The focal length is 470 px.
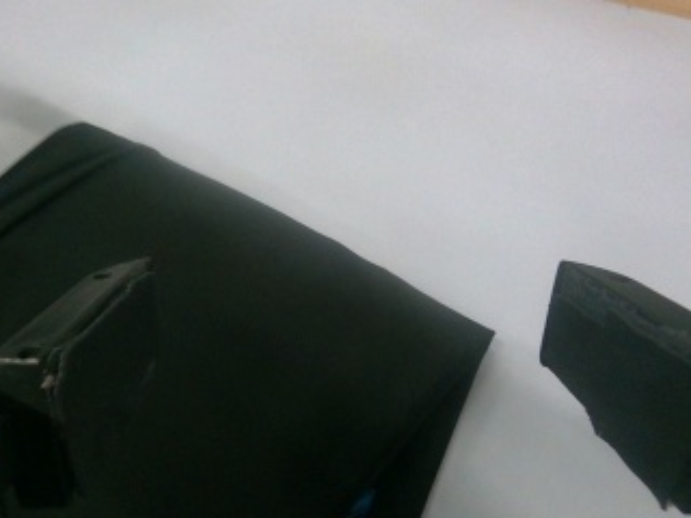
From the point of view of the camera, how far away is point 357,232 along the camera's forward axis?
0.200m

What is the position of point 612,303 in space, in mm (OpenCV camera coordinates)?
(44, 7, 81)

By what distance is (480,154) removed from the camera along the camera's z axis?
0.229m

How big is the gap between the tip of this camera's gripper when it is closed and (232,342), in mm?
61

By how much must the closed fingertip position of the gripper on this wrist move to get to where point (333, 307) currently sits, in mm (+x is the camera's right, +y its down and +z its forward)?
(-3, 11, 52)

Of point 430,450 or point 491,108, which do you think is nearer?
point 430,450

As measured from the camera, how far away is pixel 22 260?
0.541 feet

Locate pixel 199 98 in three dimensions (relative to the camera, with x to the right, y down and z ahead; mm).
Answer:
(-80, -88, 250)

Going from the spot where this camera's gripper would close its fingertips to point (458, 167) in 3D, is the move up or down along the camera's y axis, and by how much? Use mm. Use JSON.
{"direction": "up", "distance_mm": 49}

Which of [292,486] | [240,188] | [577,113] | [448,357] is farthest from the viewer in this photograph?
[577,113]

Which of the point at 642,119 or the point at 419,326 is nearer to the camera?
the point at 419,326

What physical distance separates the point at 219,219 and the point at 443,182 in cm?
10.2

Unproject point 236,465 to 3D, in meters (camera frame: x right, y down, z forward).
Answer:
(-0.033, 0.061, 0.137)

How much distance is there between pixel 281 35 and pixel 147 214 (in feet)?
0.525

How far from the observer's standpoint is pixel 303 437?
0.463 ft

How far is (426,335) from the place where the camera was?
0.164 metres

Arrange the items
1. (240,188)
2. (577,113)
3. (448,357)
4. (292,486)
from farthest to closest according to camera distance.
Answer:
(577,113) → (240,188) → (448,357) → (292,486)

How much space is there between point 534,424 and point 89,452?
0.139m

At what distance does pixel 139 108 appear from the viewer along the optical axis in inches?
9.62

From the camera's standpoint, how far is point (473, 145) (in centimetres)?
23.2

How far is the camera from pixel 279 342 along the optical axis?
15.7 cm

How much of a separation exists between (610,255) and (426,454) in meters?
0.112

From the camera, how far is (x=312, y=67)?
26.4 centimetres

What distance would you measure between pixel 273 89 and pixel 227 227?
10.8cm

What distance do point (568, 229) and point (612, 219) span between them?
21 mm

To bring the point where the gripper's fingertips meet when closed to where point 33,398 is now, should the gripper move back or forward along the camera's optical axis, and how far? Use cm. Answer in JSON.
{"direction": "back", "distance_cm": 5.9}

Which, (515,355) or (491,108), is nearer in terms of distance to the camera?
(515,355)
